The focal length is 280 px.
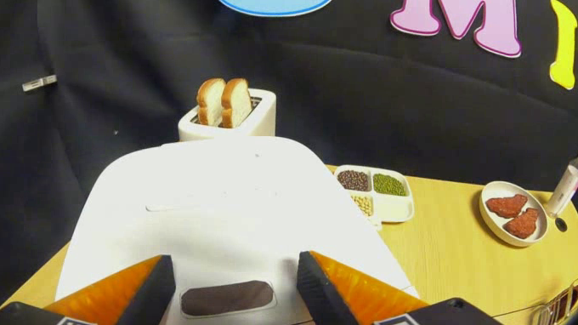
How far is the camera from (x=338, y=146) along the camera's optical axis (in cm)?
63.0

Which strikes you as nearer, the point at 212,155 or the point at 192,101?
the point at 212,155

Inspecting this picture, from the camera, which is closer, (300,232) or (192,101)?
(300,232)

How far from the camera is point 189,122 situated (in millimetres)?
399

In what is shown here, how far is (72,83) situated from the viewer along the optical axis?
1.770 feet

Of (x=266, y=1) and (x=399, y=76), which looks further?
(x=399, y=76)

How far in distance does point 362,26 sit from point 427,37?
5.93 inches

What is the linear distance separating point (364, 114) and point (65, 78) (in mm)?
791

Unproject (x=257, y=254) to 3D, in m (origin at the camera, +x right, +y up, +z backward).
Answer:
(-0.019, -0.072, -0.176)

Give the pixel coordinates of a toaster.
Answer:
[229, 132]

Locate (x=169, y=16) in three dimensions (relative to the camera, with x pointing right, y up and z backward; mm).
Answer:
(-253, 378, -488)

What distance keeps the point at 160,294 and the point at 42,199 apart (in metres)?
0.775

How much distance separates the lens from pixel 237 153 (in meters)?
0.287

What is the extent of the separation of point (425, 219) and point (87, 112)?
0.874m

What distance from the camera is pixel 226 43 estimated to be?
20.67 inches

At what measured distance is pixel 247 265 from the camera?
6.59 inches

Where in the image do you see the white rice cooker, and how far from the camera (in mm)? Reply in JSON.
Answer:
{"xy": [218, 219], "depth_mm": 200}

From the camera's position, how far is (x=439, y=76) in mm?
509

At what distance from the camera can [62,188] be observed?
0.617 metres
